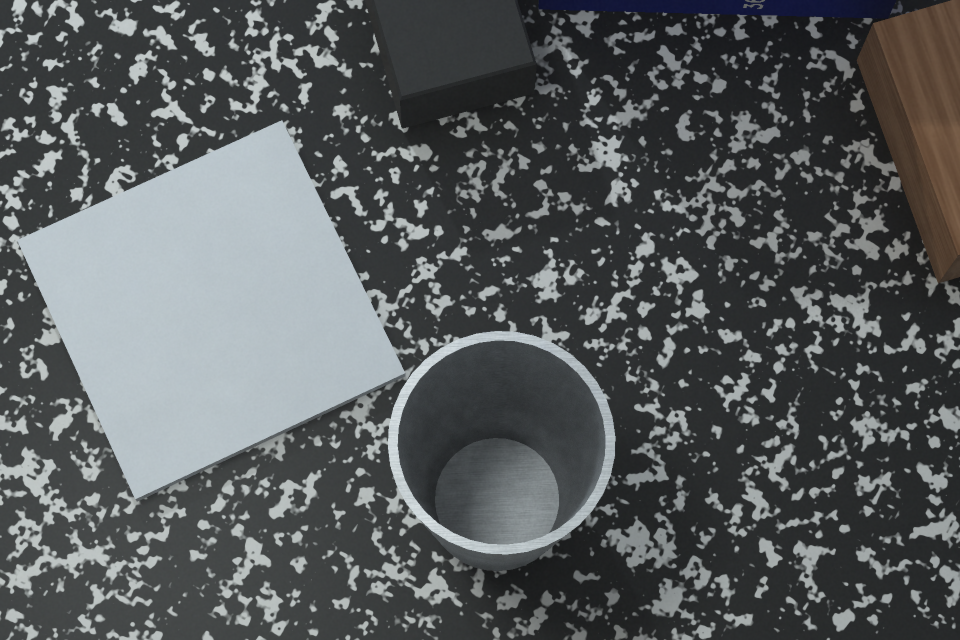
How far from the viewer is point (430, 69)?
88.4 cm

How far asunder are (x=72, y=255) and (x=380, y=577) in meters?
0.157

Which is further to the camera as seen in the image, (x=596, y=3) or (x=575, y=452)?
(x=596, y=3)

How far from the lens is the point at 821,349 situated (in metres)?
0.895

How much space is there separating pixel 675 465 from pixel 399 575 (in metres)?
0.103

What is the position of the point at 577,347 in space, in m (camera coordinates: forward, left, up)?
(0.894, -0.034, -0.010)

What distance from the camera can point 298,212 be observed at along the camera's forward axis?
2.954ft

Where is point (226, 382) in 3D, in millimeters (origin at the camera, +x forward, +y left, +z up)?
(885, 88, -22)

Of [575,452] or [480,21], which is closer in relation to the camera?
[575,452]

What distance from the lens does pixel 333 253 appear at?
2.942 feet

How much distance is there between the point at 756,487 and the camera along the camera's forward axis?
2.896 ft

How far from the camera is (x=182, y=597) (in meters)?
0.872

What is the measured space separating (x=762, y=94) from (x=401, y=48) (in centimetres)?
13.4

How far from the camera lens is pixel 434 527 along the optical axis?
772 millimetres

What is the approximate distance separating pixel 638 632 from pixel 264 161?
0.212 metres

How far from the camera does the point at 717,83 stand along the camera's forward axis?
91.8cm

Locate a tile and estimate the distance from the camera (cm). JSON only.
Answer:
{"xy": [210, 310], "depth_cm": 89.1}
